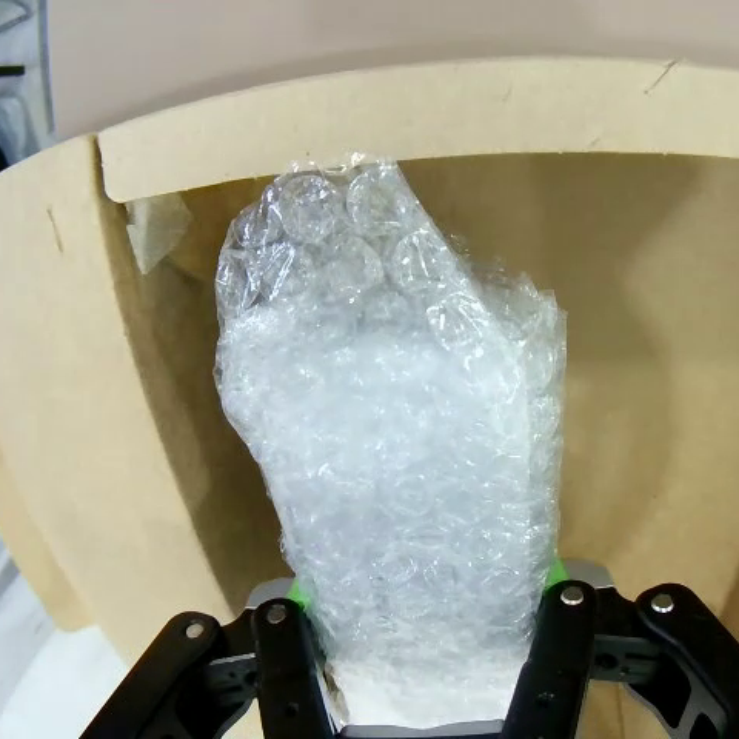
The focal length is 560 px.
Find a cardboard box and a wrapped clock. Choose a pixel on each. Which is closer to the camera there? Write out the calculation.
Cardboard box: pixel (668, 308), depth ≈ 17.1 cm
Wrapped clock: pixel (393, 447), depth ≈ 9.1 cm
Comparison: 9.1 < 17.1
Closer to the camera: wrapped clock
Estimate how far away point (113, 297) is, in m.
0.09
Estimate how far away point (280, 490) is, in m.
0.10
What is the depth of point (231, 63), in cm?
15.2
